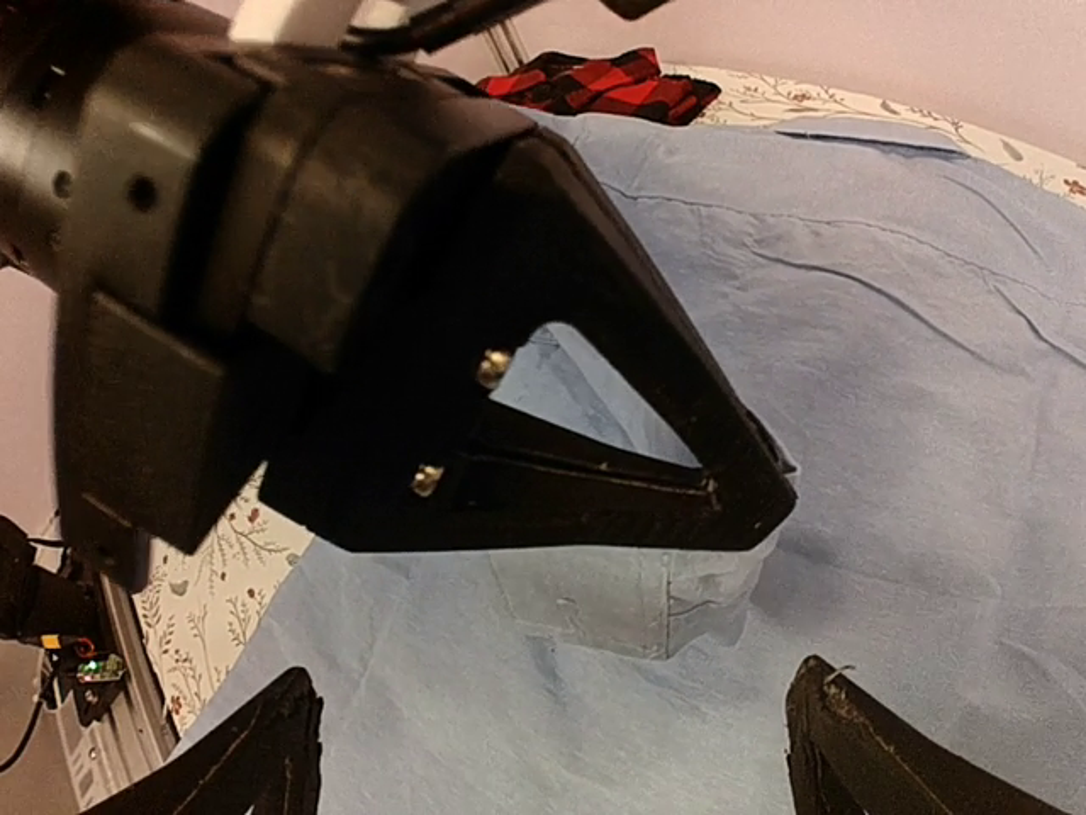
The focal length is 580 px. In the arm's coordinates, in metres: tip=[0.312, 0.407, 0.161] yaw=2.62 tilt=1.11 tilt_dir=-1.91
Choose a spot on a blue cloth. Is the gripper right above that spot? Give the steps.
Blue cloth: pixel (884, 289)
Where the gripper would land: (681, 735)
Gap right in the picture ≈ 0.149 m
Gap up in the picture ≈ 0.204 m
Picture right, in the arm's axes = (cos(yaw), sin(yaw)) = (cos(2.62), sin(2.62)) = (-0.867, 0.498)
Picture up, in the arm's axes = (-sin(yaw), cos(yaw)) = (-0.498, -0.867)
Move = gap right × picture right + gap up × picture up = 0.149 × (-0.867, 0.498) + 0.204 × (-0.498, -0.867) = (-0.231, -0.103) m
New position = tip + move = (0.312, 0.407) + (-0.231, -0.103) = (0.081, 0.304) m
Distance to move = √((-0.231)² + (-0.103)²) = 0.253 m
Lined up (within 0.02 m)? 0.253 ≥ 0.02, so no
